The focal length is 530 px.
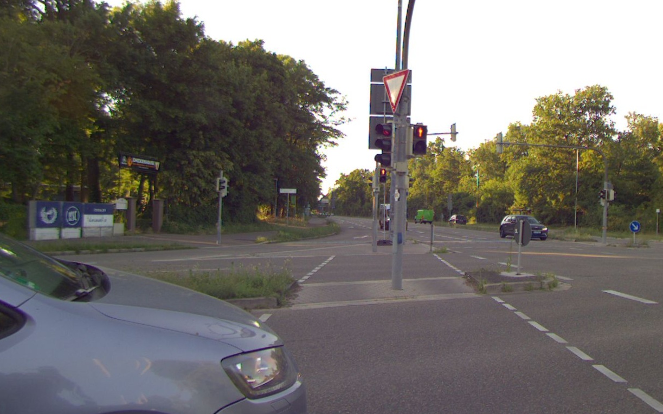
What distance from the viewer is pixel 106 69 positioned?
31.3 meters

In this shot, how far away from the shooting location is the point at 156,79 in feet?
110

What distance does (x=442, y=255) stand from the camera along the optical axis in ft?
55.6

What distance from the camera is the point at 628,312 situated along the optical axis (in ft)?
24.4

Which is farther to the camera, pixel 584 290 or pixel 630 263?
pixel 630 263

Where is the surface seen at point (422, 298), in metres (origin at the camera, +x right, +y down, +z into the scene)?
(1.50, 1.44, 8.60)

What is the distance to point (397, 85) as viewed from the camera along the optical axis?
979 centimetres

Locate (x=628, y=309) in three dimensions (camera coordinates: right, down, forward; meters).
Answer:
(4.56, 1.52, 7.73)

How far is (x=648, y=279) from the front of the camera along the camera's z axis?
36.1ft

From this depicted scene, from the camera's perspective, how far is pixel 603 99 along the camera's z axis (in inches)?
2693

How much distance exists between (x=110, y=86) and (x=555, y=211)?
60.4 m

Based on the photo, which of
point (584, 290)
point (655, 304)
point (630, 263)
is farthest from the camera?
point (630, 263)

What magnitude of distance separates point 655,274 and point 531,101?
67209 millimetres

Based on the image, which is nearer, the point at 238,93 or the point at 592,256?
the point at 592,256

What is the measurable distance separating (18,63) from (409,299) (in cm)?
2510

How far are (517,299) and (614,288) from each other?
2.67 meters

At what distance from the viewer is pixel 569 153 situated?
6901cm

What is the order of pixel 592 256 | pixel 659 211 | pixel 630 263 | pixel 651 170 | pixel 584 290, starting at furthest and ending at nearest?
pixel 651 170
pixel 659 211
pixel 592 256
pixel 630 263
pixel 584 290

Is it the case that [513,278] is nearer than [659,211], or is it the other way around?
[513,278]

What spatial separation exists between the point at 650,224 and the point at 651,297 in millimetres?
53387

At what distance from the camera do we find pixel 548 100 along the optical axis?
232ft

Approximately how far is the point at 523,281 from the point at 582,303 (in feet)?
7.15

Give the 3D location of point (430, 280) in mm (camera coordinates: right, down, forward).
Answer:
(2061, 1443, 10801)
